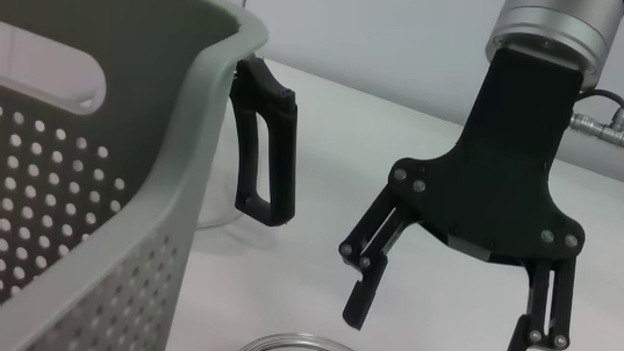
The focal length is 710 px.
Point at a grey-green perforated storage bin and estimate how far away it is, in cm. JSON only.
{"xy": [101, 186], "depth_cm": 28.8}
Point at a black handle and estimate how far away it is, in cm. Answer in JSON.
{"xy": [257, 93], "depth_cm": 43.6}
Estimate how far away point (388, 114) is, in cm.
80.2
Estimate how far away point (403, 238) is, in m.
0.540
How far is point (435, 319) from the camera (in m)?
0.453
